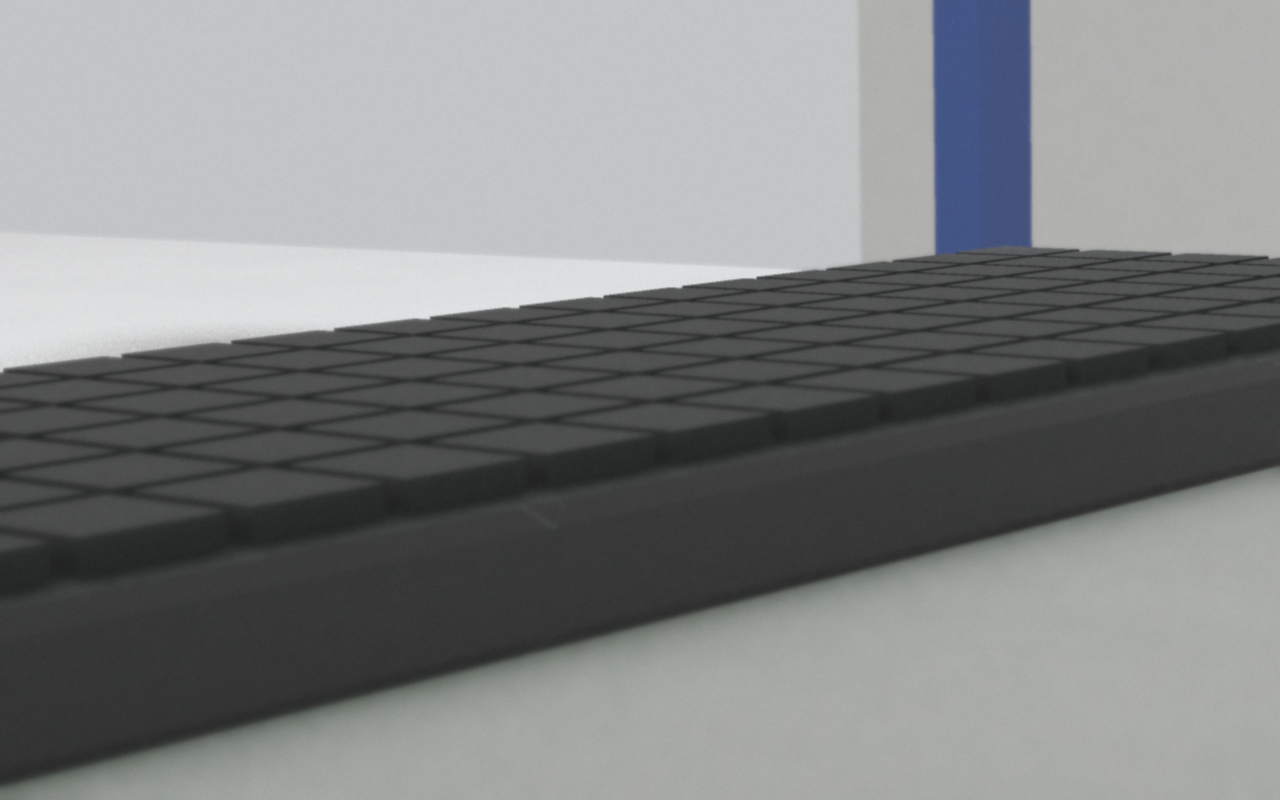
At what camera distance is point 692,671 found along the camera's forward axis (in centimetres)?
26.7

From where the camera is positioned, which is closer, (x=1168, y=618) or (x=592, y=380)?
(x=1168, y=618)

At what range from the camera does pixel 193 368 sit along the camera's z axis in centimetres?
36.8

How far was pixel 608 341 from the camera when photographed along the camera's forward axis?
1.277ft

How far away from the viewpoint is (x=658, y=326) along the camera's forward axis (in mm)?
408

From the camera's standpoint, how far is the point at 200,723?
243 millimetres

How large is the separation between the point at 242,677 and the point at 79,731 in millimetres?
17

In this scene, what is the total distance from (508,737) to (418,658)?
0.068ft

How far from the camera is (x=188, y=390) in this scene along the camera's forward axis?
345 millimetres

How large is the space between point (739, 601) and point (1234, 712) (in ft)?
0.21

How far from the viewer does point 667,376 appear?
0.35 meters

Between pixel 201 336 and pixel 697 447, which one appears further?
pixel 201 336

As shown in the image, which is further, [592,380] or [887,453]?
[592,380]

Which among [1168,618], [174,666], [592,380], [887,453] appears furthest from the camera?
[592,380]

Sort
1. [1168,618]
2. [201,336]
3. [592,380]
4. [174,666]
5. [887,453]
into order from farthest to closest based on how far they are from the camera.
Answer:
[201,336] → [592,380] → [887,453] → [1168,618] → [174,666]

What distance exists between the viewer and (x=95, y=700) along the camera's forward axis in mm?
234

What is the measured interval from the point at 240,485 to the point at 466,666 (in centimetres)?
2.7

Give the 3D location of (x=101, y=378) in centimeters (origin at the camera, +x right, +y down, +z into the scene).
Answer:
(-6.6, -0.3, 36.0)

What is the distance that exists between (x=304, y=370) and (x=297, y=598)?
11.7cm

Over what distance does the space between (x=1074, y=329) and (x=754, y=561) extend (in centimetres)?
10.8

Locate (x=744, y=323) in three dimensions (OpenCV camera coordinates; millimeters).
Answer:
(14, -11, 409)

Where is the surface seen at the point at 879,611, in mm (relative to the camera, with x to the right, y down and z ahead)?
(24, 21, 292)

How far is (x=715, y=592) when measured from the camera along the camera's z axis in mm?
293
